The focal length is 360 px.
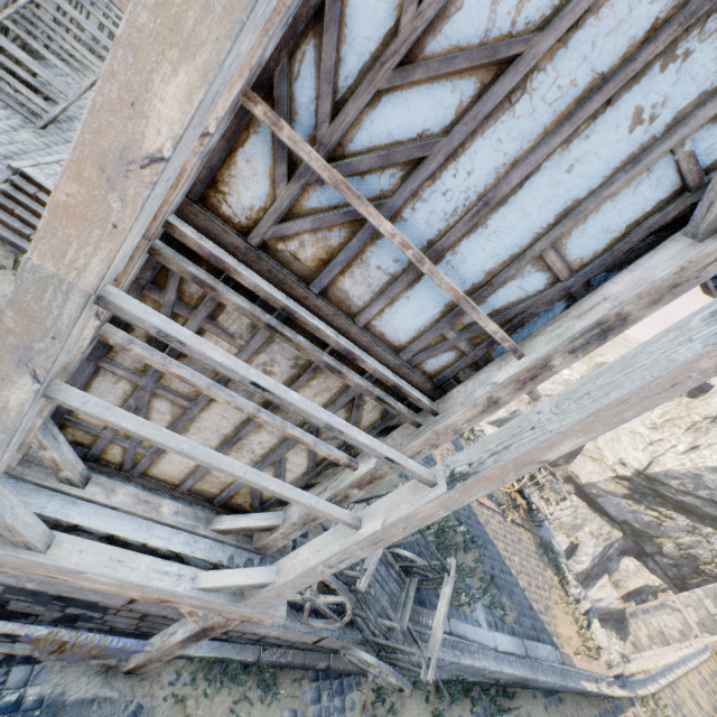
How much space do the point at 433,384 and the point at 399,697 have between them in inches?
309

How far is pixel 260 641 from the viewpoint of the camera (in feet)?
20.4

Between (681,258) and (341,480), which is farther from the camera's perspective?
(341,480)

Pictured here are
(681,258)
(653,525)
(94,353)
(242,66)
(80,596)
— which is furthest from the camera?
(653,525)

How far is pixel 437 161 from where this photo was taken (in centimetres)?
214

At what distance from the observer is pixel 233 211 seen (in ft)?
7.52

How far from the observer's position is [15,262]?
5.43 m

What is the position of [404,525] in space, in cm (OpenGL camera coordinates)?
(38, -138, -296)

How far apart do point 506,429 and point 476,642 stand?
7.44 metres

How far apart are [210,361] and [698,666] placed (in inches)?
1102

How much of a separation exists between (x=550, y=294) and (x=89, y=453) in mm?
4554

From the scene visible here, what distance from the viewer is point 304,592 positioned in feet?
16.2

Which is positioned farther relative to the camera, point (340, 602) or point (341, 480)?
point (340, 602)

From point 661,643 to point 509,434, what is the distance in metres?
32.8

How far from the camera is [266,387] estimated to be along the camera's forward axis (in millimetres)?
2066

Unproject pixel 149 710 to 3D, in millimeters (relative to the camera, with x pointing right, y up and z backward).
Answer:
(-3105, -5237, -5328)

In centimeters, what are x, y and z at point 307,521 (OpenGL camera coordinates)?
(-57, -183, -402)

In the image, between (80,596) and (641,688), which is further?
(641,688)

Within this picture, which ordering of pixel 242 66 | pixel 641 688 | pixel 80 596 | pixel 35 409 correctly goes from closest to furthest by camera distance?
pixel 242 66, pixel 35 409, pixel 80 596, pixel 641 688

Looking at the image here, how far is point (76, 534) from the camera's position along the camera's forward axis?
134 inches

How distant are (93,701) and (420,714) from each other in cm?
604

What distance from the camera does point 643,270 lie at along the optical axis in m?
2.44

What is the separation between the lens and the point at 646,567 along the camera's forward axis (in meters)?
26.1
